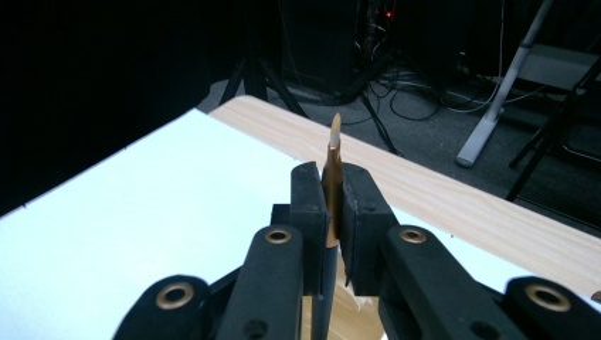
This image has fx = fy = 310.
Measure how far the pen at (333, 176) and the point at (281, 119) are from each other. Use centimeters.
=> 40.5 cm
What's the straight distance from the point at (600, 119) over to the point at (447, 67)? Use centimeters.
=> 85.7 cm
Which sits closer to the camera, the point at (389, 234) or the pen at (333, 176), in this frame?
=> the point at (389, 234)
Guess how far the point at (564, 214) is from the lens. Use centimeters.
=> 108.3 cm
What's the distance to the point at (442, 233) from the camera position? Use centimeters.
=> 30.7 cm
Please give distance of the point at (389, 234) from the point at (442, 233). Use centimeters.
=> 26.9 cm
